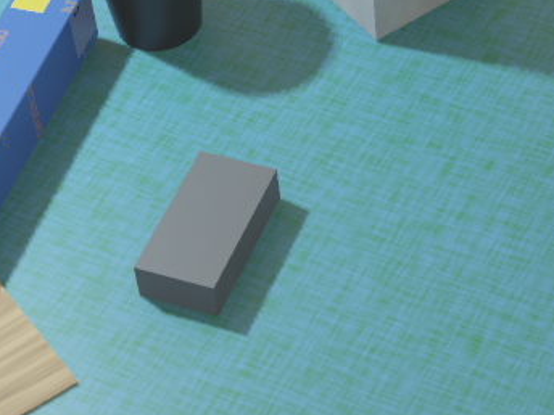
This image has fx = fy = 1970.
the block seen at (208, 234) distance from the spot at pixel (213, 301) (cm): 3.8
range to the spot at pixel (363, 184) (cm): 108.5
sensor-to-spot at pixel (311, 195) distance (cm): 108.3
camera-to-spot at pixel (184, 203) distance (cm): 105.6
camera-to-spot at pixel (243, 79) distance (cm): 114.8
